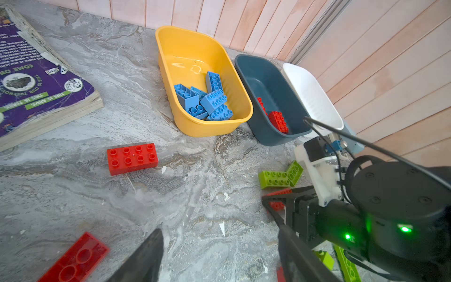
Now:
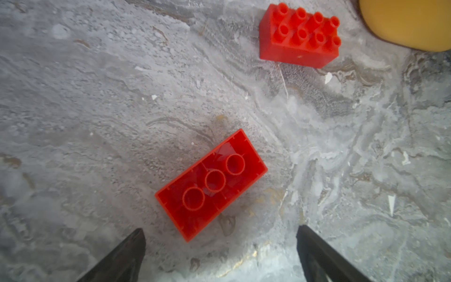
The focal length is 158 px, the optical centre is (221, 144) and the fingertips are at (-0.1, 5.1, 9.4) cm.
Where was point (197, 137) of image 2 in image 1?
[63, 246]
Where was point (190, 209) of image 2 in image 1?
out of view
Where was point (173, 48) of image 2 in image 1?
[40, 192]
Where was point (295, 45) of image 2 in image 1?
[127, 166]
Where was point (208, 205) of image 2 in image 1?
out of view
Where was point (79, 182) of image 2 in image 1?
out of view
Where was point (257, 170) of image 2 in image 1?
[101, 252]
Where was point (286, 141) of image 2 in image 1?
[137, 219]
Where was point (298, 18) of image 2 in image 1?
[125, 152]
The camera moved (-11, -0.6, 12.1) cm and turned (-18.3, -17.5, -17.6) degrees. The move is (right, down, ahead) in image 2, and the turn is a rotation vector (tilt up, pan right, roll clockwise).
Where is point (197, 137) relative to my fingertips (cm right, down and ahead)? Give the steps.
Match in image 1: (63, 246)
Lens distortion: small
Corrected for the turn = (63, 246) rotated by (18.3, 17.5, 17.6) degrees = (137, 142)
Disparity in x = 137 - 197 = -60 px
Pixels from centre = 137 - 221 = -84 px
Depth = (focal length * move right - pixels from centre * move ahead) / disparity = (158 * (-11) - (-84) * 12.1) / (-60) = (-1738 - (-1016.4)) / (-60) = -721.6 / (-60) = 12.0 cm
Right of the camera = (x - centre x) * depth / focal length = (197 - 221) * 12.0 / 158 = -1.8 cm
Down from the camera = (y - centre y) * depth / focal length = (137 - 144) * 12.0 / 158 = -0.5 cm
Offset = (right, down, depth) - fingertips = (-1.8, -0.5, 12.0) - (-0.1, 5.1, 9.4) = (-1.7, -5.6, 2.6) cm
Between the fingers? no
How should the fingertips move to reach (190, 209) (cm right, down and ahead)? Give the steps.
Match in image 1: out of view, so can't triangulate
Depth ≈ 9.2 cm
Right of the camera ≈ -1.8 cm
Down from the camera ≈ 3.5 cm
Offset = (right, down, depth) - fingertips = (-1.8, 3.5, 9.2) - (-0.1, 5.1, 9.4) = (-1.7, -1.6, -0.2) cm
Between the fingers? maybe
